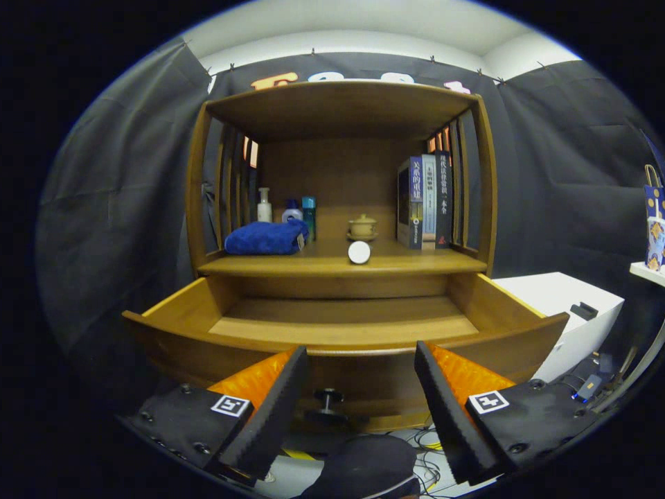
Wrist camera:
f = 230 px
- Which of the countertop seen at 412,262 and point 434,230 is the camera farther from?
= point 434,230
- What's the range from the camera to the small lidded cup seen at 361,226, in m?
= 0.617
- Is the folded blue cloth seen at 266,238 out past 0.27 m from the camera?
= yes
- For point 252,385 and point 550,301, which is farther from the camera?
= point 550,301
- Measure how much further back point 506,190 is relative to point 183,321. Give it in m.
= 0.613
- How far apart, point to point, are the folded blue cloth seen at 266,238 and the countertop seen at 412,262, in m?
= 0.311
